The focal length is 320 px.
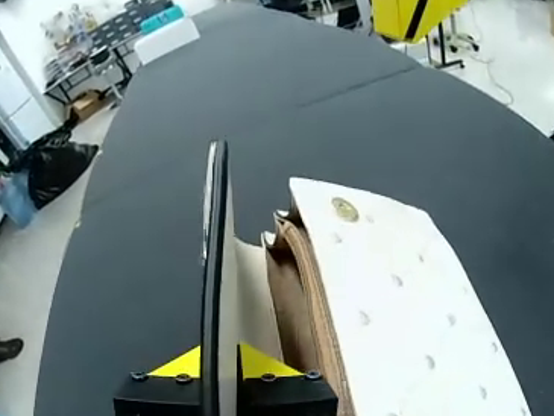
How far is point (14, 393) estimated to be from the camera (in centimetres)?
107.1

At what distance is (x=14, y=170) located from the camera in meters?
2.355

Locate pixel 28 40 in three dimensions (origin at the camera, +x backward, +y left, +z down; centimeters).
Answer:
(-365.1, 398.7, -300.0)

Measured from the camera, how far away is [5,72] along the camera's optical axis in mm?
3084

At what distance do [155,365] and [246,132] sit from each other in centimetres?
36.7

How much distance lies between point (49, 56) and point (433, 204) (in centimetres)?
594.9

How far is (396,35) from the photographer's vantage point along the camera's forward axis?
4.56 inches

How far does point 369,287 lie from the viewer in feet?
0.463

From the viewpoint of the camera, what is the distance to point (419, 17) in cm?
11.4

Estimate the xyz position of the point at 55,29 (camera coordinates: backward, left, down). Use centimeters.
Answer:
(-381.8, 350.5, -313.2)

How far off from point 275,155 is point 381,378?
35.2 cm

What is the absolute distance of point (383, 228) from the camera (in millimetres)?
180

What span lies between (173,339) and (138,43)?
1.533 meters

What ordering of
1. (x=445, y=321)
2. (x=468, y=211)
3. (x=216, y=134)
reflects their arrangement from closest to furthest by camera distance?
(x=445, y=321), (x=468, y=211), (x=216, y=134)

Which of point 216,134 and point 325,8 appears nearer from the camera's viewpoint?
point 216,134

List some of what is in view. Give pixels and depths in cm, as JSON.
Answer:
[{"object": "bag", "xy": [407, 327], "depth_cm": 13.0}]

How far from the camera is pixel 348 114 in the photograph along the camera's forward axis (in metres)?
0.452
